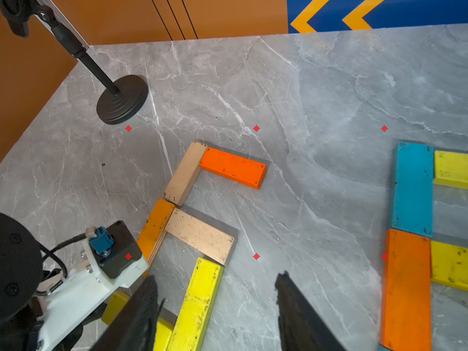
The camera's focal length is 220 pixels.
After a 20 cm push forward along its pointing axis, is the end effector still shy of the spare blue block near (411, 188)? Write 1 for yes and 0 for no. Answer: 0
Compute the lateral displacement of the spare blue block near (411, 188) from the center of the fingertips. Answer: right 19 cm
